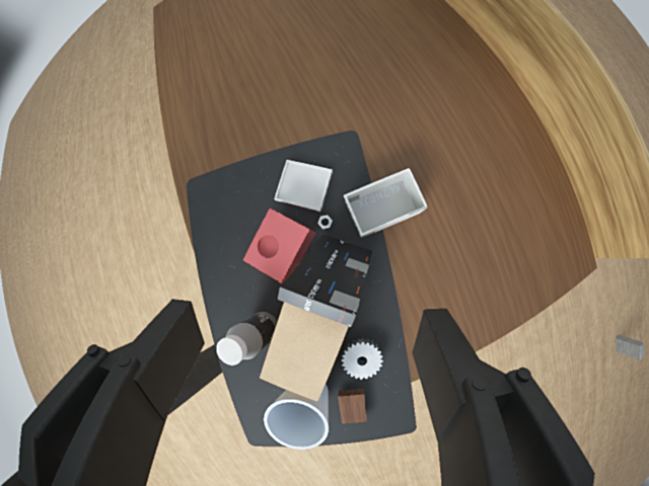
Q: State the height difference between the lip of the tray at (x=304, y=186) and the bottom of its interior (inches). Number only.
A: 0.3
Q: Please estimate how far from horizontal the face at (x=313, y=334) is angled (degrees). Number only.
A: 0
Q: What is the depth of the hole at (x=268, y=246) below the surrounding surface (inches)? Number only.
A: 0.3
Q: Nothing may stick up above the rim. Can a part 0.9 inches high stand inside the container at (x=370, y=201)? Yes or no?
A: Yes.
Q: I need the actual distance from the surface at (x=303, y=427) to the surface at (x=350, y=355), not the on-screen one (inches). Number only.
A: 4.6
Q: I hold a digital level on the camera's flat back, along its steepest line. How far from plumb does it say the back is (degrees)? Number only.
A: 82
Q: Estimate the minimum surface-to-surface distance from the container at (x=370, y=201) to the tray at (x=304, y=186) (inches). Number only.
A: 1.1
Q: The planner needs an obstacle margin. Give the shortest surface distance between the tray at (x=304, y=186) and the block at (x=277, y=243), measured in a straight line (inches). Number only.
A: 0.6
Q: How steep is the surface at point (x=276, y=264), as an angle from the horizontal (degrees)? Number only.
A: 0
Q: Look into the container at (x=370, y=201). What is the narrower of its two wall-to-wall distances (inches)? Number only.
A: 1.8
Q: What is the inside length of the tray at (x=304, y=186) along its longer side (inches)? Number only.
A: 2.4
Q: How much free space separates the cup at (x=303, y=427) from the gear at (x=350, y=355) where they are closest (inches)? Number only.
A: 1.5
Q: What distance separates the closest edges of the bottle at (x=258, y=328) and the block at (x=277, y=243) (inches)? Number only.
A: 2.3
